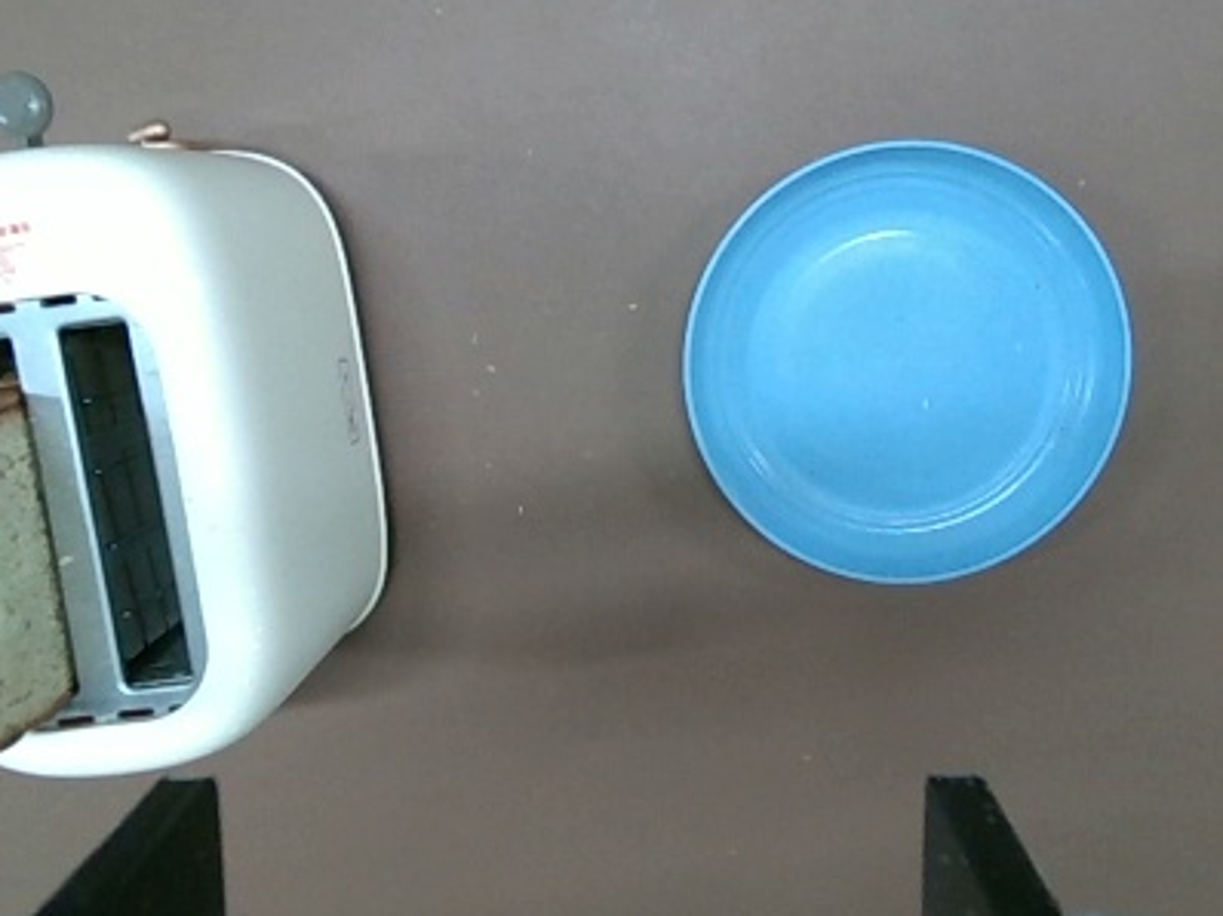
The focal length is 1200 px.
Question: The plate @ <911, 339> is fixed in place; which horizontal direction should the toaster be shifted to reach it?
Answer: Right.

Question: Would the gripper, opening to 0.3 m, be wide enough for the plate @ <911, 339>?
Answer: Yes.

